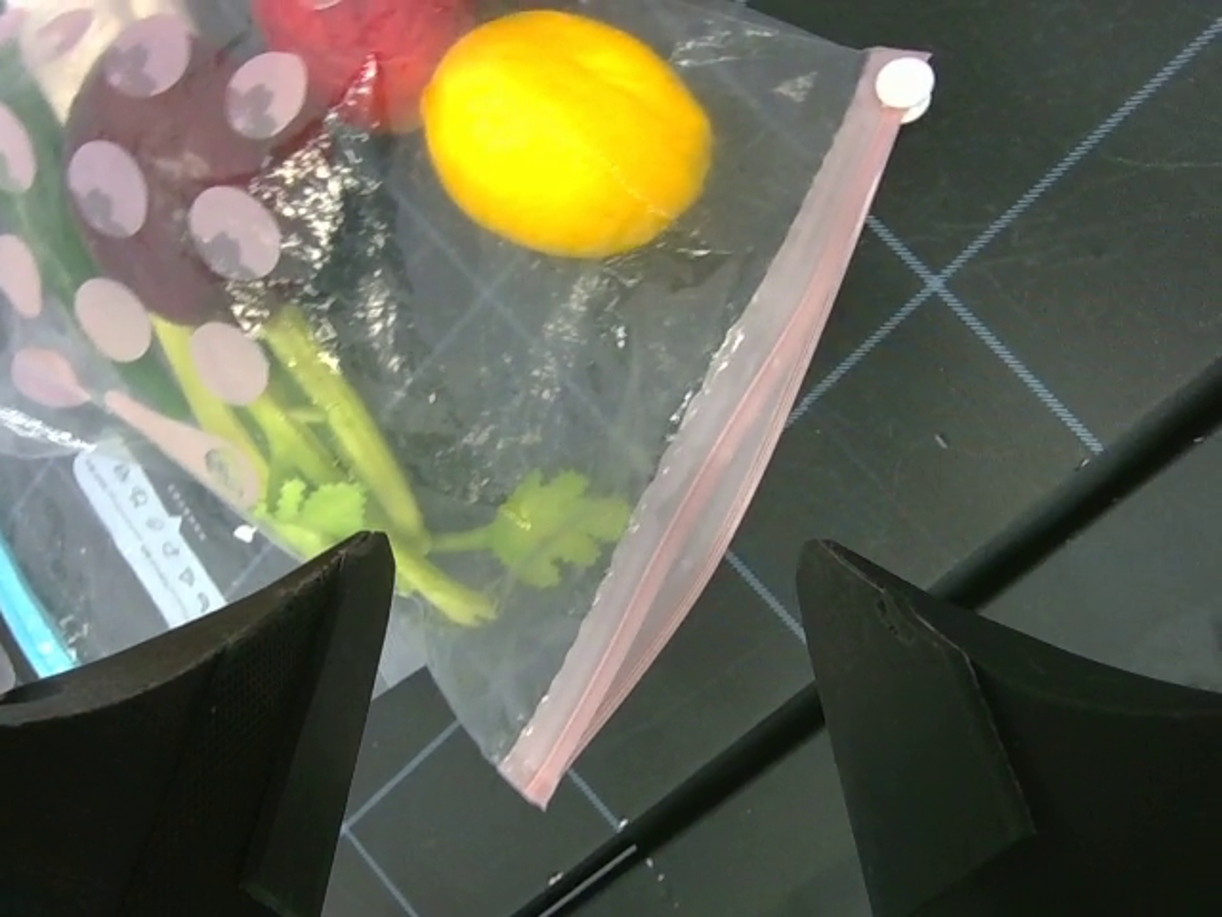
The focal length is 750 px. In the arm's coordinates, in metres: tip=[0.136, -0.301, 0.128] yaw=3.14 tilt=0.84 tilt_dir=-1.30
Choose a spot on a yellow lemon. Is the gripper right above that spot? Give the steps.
Yellow lemon: at (569, 142)
Going straight down, the gripper lands at: (633, 530)
Offset right in the picture ≈ -0.023 m
Offset up in the picture ≈ 0.099 m
Picture right, in the arm's axes = (cos(yaw), sin(yaw)) = (cos(3.14), sin(3.14)) = (-1.000, 0.002)
Picture up, in the arm's axes = (-sin(yaw), cos(yaw)) = (-0.002, -1.000)
Move = offset right · picture right + offset up · picture up = -0.023 · (-1.000, 0.002) + 0.099 · (-0.002, -1.000) = (0.023, -0.099) m
Target = tip + move = (0.136, -0.301) + (0.023, -0.099) = (0.159, -0.400) m
Length of the move = √(0.023² + (-0.099)²) = 0.102 m
Lined up (within 0.02 m)? 0.102 ≥ 0.02, so no
